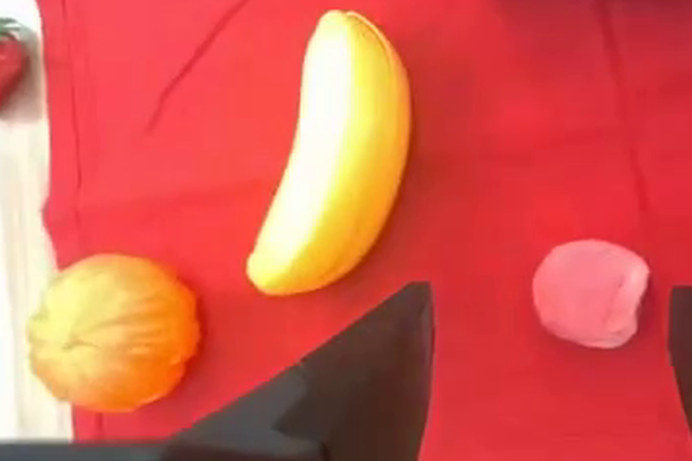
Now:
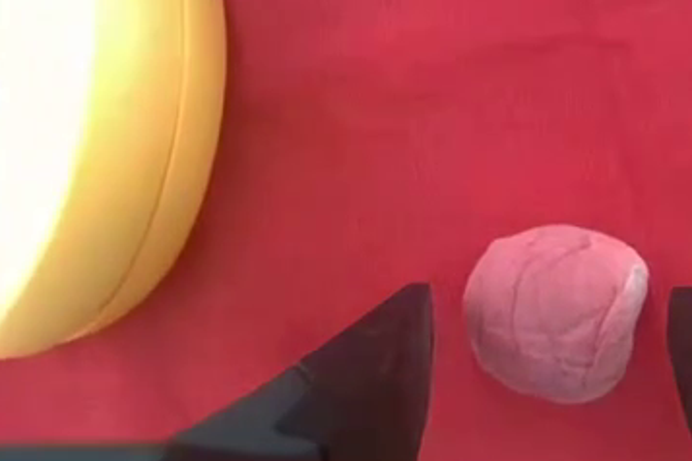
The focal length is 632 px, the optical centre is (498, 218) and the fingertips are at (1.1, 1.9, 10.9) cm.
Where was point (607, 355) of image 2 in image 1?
[617, 318]
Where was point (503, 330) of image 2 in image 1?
[555, 299]
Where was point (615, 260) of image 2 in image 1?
[624, 262]
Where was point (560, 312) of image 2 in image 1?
[590, 291]
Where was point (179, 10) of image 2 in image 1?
[390, 109]
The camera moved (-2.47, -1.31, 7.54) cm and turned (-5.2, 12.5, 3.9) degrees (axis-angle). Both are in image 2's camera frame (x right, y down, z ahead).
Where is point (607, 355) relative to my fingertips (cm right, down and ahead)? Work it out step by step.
Match in image 1: (617, 318)
Lens distortion: small
Corrected for the turn = (617, 318) rotated by (5.2, -12.5, -3.9) degrees = (482, 255)
Parallax in x = 482 - 607 = -125 px
Pixels from centre = 482 - 498 = -16 px
Depth = (focal length * move right - pixels from centre * move ahead) / parallax = (632 * (-2.47) - (-16) * 7.54) / (-125) = (-1561.04 - (-120.64)) / (-125) = -1440.4 / (-125) = 11.5 cm
Right of the camera = (x - centre x) * depth / focal length = (607 - 498) * 11.5 / 632 = 2.0 cm
Down from the camera = (y - centre y) * depth / focal length = (355 - 218) * 11.5 / 632 = 2.5 cm
From the fingertips = (right, down, depth) - fingertips = (2.0, 2.5, 11.5) - (1.1, 1.9, 10.9) = (0.9, 0.6, 0.6) cm
Is that point where the fingertips would close? yes
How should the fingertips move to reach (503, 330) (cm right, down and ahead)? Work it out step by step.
Match in image 1: (555, 299)
Lens distortion: small
Corrected for the turn = (555, 299) rotated by (5.2, -12.5, -3.9) degrees = (420, 242)
Parallax in y = 242 - 330 = -88 px
Pixels from centre = 242 - 218 = 24 px
Depth = (focal length * move down - pixels from centre * move ahead) / parallax = (632 * (-1.31) - 24 * 7.54) / (-88) = (-827.92 - 180.96) / (-88) = -1008.88 / (-88) = 11.5 cm
Right of the camera = (x - centre x) * depth / focal length = (503 - 498) * 11.5 / 632 = 0.1 cm
Down from the camera = (y - centre y) * depth / focal length = (330 - 218) * 11.5 / 632 = 2.0 cm
From the fingertips = (right, down, depth) - fingertips = (0.1, 2.0, 11.5) - (1.1, 1.9, 10.9) = (-1.0, 0.1, 0.6) cm
Is that point where the fingertips would close? yes
